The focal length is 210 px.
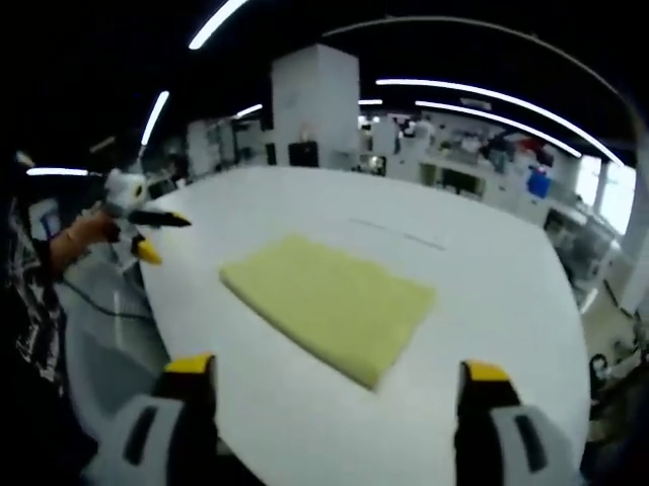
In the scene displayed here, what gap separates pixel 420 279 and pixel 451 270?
0.091 meters

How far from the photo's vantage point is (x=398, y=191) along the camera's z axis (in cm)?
88.9

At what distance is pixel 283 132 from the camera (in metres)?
2.772

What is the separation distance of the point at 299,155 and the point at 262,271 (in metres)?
2.698

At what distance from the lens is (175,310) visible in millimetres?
319

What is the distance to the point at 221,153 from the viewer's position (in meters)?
4.765

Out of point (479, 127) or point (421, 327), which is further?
point (479, 127)

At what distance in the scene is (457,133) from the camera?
14.845 ft

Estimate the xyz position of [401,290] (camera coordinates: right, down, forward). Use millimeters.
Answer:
(120, 50, 364)

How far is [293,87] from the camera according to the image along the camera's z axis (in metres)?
2.291

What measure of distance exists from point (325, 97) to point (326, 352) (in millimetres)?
3150

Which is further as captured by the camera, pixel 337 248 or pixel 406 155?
pixel 406 155

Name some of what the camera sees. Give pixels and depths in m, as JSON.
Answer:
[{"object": "garment", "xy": [330, 304], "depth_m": 0.343}]

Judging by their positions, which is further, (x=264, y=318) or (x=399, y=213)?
(x=399, y=213)

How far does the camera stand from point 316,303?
1.132 feet

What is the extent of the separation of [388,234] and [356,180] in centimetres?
62.1

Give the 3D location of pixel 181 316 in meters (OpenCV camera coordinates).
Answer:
(-0.280, 0.100, 0.309)

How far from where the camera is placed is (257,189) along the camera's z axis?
976 millimetres
